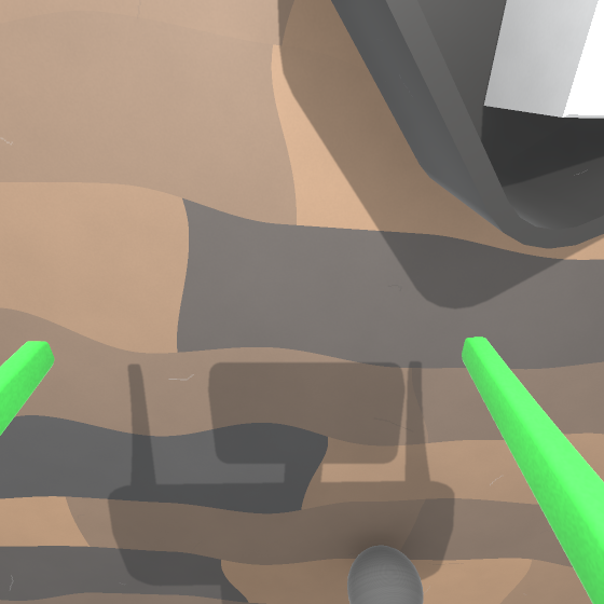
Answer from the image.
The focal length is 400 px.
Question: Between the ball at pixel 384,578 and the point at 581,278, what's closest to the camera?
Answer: Looking at the ball at pixel 384,578 and the point at 581,278, the camera sits closer to the point at 581,278.

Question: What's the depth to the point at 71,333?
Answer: In this image, the depth of the point at 71,333 is roughly 169 mm.

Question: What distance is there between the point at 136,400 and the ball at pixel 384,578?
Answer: From the point at 136,400 to the ball at pixel 384,578 it is 163 mm.

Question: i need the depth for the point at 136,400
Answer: The distance from the camera to the point at 136,400 is 188 mm.

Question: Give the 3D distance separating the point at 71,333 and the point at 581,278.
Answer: Measured in 3D, the distance from the point at 71,333 to the point at 581,278 is 209 mm.

